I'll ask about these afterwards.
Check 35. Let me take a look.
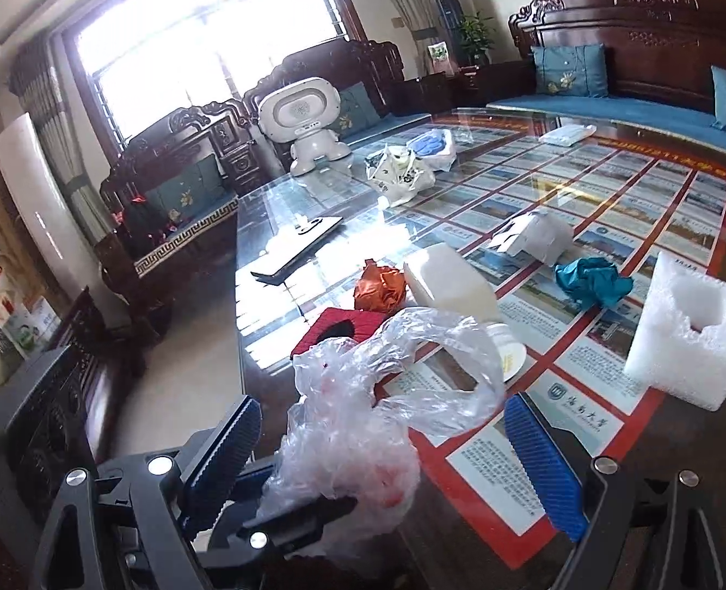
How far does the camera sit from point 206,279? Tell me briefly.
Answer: Looking through the camera, point 206,279 is about 164 cm away.
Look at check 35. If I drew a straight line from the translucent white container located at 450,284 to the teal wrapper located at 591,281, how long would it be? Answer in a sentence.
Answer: The translucent white container located at 450,284 and the teal wrapper located at 591,281 sit about 11 cm from each other.
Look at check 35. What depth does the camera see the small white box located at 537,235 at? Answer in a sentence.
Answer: The camera's distance to the small white box located at 537,235 comes out to 30 cm.
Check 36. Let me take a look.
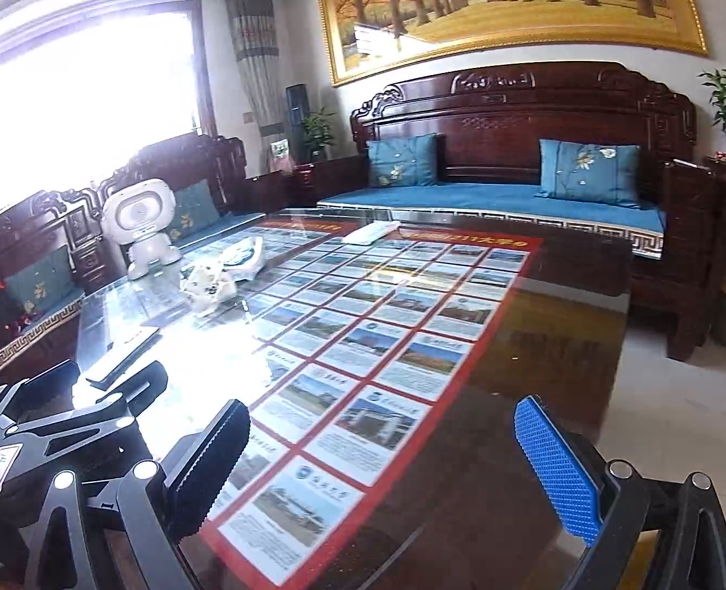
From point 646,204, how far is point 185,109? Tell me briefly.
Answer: The distance separating point 646,204 and point 185,109 is roughly 295 cm.
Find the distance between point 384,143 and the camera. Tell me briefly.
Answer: Point 384,143 is at a depth of 195 cm.
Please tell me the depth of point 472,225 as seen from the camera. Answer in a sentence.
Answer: From where the picture was taken, point 472,225 is about 75 cm away.
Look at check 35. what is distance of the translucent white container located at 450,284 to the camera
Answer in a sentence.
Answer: In camera coordinates, the translucent white container located at 450,284 has a depth of 24 cm.
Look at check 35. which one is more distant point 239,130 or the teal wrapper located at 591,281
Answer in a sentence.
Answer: Between point 239,130 and the teal wrapper located at 591,281, the greater distance from the camera belongs to point 239,130.
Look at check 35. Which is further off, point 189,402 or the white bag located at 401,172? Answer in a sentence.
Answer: In terms of distance to the camera, between point 189,402 and the white bag located at 401,172 the larger belongs to point 189,402.
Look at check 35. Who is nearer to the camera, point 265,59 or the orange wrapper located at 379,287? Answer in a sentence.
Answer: Comparing point 265,59 with the orange wrapper located at 379,287, the nearer to the camera is the orange wrapper located at 379,287.
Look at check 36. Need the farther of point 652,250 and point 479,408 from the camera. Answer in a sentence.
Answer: Seen from the camera, of point 652,250 and point 479,408 the further one is point 652,250.
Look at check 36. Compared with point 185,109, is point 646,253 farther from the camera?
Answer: no
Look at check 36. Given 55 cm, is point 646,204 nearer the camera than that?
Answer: no
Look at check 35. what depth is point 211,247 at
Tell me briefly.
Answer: The camera is separated from point 211,247 by 159 cm.
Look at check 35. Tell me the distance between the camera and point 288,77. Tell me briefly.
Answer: Point 288,77 is at a depth of 180 cm.
